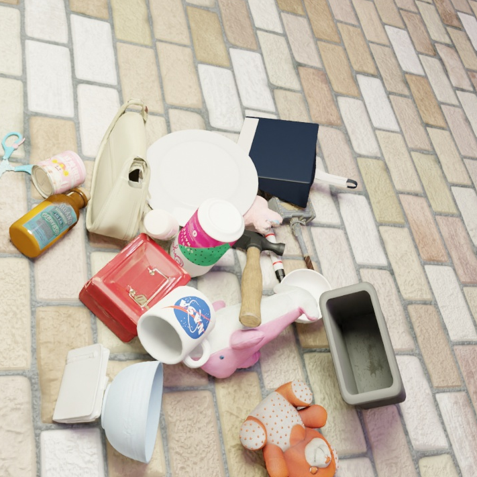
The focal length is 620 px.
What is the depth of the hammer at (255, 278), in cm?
110.6
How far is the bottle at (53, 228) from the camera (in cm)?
106.2
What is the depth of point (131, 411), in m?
0.886
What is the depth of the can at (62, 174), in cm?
110.9
